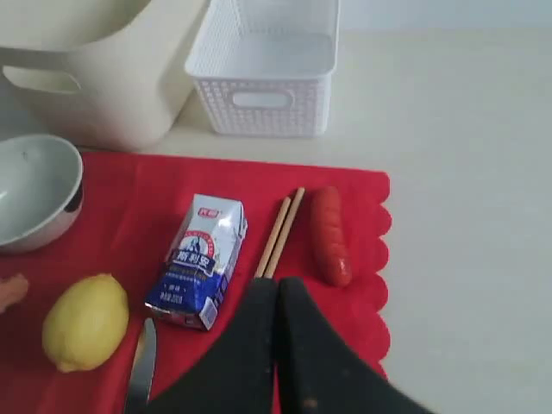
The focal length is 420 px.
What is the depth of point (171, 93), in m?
0.466
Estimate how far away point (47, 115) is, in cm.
44.0
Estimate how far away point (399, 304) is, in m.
0.343
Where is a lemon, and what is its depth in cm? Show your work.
Pixel: (87, 321)
Edge pixels: (59, 297), (114, 351)
Size in pixels = sqrt((114 - 59)^2 + (351 - 297)^2) = 77 px
Physical size: about 5.6 cm
Depth = focal length * physical size / size in pixels = 420 * 5.6 / 77 = 30.5 cm
